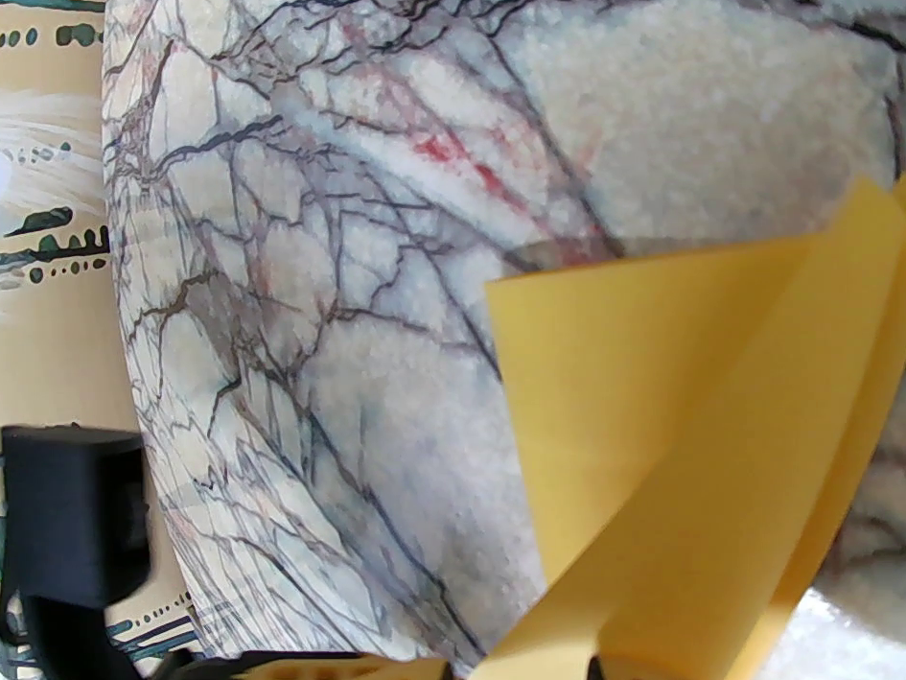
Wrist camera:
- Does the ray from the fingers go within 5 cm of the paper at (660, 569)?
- yes
